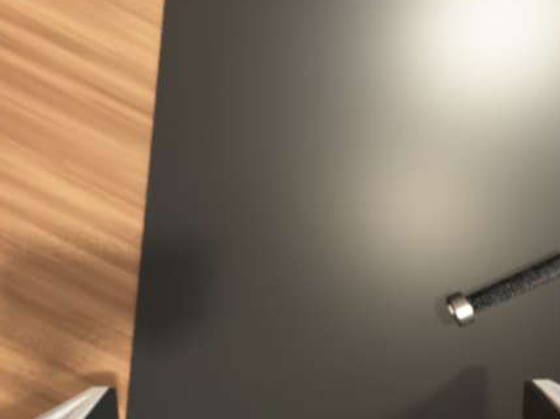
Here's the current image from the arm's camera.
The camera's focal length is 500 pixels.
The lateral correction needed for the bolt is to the right.
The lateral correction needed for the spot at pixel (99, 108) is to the left.
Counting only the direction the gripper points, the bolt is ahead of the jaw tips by 1.6 cm.
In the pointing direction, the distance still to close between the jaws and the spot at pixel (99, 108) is 2.6 cm.
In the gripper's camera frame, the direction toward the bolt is up.
